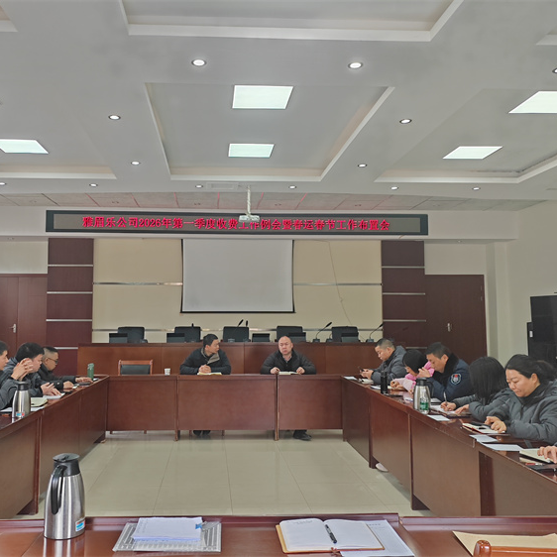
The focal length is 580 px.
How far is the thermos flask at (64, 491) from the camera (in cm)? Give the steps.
Edge pixels: (64, 453), (64, 539)
True size ≈ 27.8 cm
Size in the image = 539 - 453 = 86 px
Distance from the camera = focal length * true size / size in the image = 580 * 27.8 / 86 = 187.5 cm
